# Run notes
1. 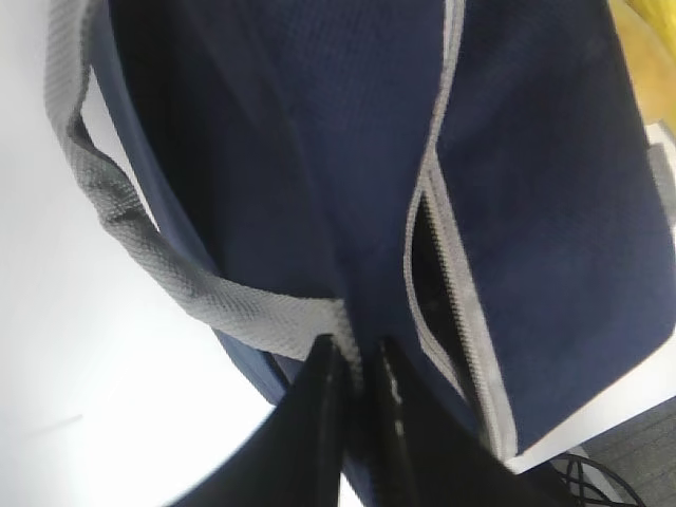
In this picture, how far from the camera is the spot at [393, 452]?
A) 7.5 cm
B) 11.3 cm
A
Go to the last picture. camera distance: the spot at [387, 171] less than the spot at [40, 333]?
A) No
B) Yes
B
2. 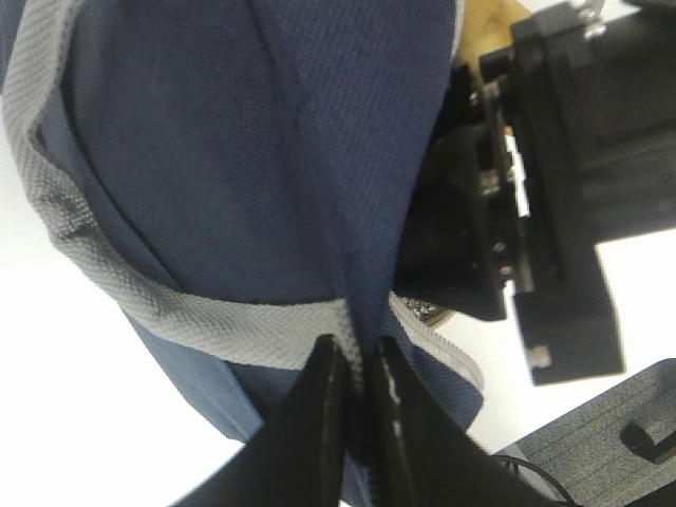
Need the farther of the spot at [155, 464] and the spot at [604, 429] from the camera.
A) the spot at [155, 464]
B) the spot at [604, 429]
B
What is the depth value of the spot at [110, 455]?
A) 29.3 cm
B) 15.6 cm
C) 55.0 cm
A
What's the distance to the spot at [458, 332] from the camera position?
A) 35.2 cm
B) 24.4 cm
A
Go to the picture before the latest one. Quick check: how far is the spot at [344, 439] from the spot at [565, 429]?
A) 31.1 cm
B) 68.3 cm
A
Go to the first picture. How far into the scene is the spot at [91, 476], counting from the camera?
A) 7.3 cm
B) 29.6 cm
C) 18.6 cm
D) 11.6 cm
B
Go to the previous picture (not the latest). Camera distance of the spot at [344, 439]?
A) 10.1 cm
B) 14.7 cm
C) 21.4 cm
A
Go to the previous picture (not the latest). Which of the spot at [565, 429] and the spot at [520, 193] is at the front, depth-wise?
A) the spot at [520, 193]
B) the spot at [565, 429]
A
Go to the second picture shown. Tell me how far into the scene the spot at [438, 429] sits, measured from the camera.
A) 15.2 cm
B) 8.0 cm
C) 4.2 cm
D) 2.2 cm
B
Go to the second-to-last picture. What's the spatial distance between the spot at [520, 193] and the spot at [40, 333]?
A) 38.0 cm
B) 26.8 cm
B
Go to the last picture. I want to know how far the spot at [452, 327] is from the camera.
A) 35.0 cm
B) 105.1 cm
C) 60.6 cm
A
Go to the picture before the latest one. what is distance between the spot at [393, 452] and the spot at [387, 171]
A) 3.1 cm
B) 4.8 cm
B
